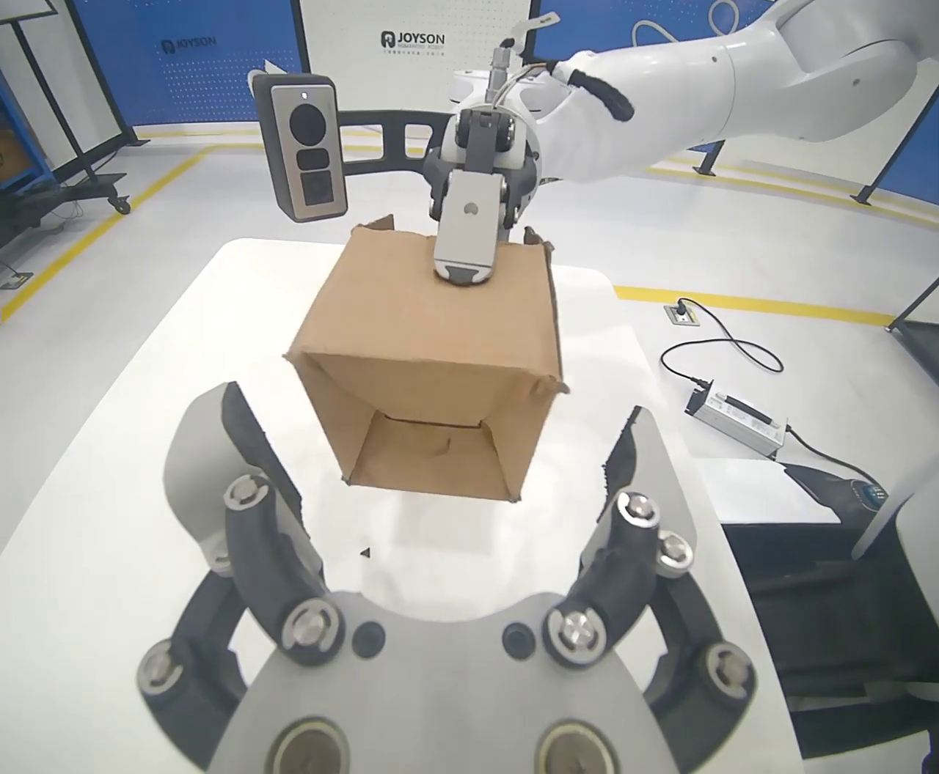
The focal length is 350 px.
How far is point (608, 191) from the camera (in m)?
2.31
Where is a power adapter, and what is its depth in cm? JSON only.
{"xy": [719, 410], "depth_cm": 107.9}
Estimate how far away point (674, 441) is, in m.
0.36
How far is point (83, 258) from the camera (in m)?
1.54
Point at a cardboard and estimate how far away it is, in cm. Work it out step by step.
Position in the image: (431, 385)
Opposite edges: (293, 342), (561, 369)
Apparent size = sqrt((561 - 293)^2 + (369 - 342)^2) = 269 px
Physical size ≈ 7.5 cm
Depth = focal length * physical size / apparent size = 350 * 7.5 / 269 = 9.8 cm
